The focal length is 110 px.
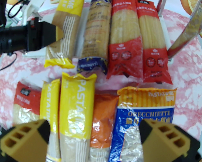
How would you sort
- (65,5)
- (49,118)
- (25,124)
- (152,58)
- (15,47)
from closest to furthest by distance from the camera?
(25,124) < (15,47) < (152,58) < (65,5) < (49,118)

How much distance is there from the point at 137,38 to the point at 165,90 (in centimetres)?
15.9

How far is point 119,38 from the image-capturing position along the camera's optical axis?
0.709 ft

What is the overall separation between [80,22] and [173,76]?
0.345 meters

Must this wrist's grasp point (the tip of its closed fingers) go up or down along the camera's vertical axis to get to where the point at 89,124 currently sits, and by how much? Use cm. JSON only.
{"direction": "down", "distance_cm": 6.1}

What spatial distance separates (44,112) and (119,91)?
22.2 centimetres

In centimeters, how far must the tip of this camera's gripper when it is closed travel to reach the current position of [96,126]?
15.9

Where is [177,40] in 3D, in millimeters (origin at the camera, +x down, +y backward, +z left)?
(-75, -152, -171)

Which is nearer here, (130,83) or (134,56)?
(134,56)

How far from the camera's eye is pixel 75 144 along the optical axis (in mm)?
216

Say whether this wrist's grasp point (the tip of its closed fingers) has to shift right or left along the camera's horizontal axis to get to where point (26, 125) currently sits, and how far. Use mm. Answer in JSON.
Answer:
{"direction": "left", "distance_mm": 62}

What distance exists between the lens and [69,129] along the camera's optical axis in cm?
22.2

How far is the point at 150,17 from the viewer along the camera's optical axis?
21.8 cm

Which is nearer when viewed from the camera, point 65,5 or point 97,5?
point 65,5

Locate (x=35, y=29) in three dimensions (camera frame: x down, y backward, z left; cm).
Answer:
(-8.8, -15.8, 11.0)

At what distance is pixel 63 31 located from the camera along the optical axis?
0.771 ft

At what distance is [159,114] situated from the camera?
0.686 feet

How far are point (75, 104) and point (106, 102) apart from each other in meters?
0.076

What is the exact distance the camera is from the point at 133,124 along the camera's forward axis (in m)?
0.226

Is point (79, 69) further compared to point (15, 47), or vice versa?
point (79, 69)

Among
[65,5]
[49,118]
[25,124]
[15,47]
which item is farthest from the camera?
[49,118]

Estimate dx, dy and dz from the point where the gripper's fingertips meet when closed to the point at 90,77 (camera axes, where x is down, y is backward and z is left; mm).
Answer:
(-47, -140, 12)

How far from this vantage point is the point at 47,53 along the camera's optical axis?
0.795 feet

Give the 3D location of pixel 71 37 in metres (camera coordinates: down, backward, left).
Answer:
(-0.098, -0.244, 0.058)

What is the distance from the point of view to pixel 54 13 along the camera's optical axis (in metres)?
0.342

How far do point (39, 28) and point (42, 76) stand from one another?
0.213m

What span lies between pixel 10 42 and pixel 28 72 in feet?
0.894
